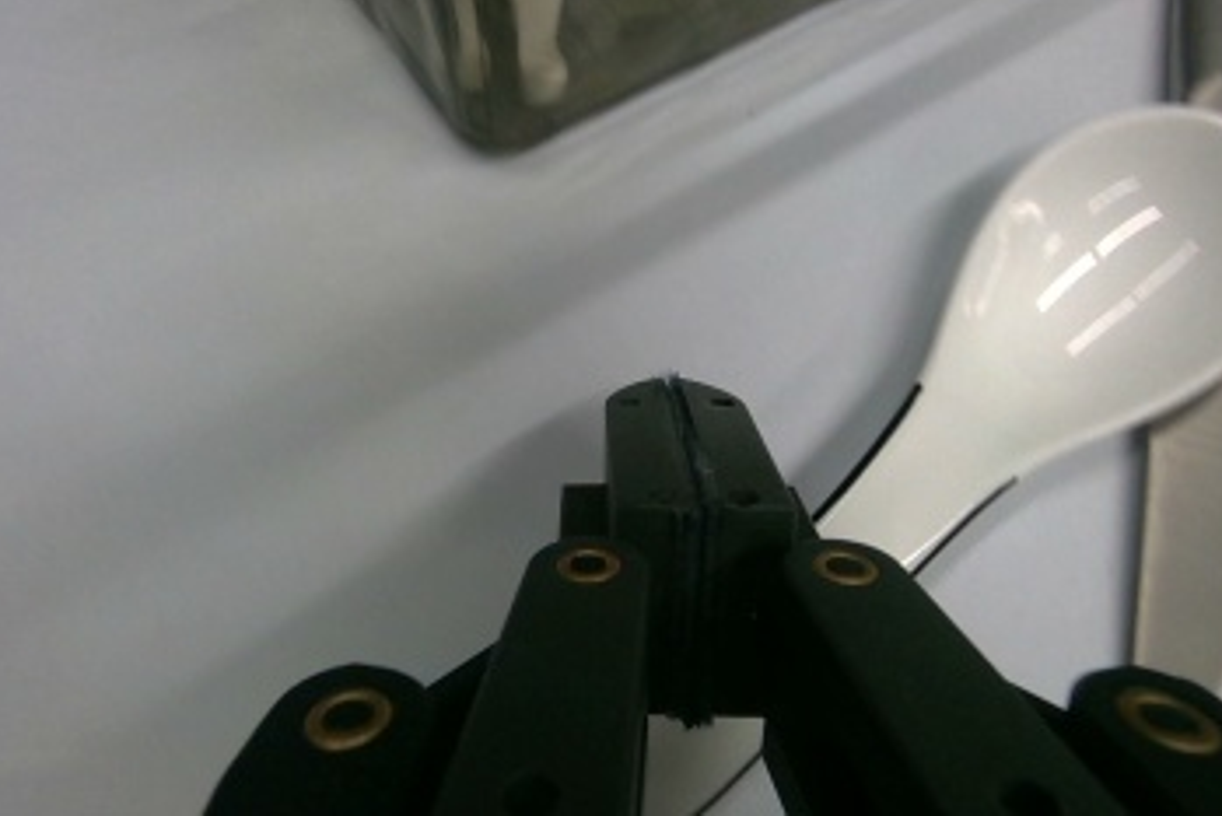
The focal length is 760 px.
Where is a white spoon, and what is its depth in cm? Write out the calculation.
Position in the image: (1118, 299)
Edges: (982, 230), (1107, 433)
Span in pixels = sqrt((1107 - 982)**2 + (433 - 230)**2) = 238 px
Real span ~ 3.9 cm
Distance = focal length * real span / span in pixels = 760 * 3.9 / 238 = 12.5 cm
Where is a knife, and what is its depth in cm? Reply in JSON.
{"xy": [1216, 443], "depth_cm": 11.9}
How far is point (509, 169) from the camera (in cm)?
13.8
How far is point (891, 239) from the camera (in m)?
0.136
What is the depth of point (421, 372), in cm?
12.3
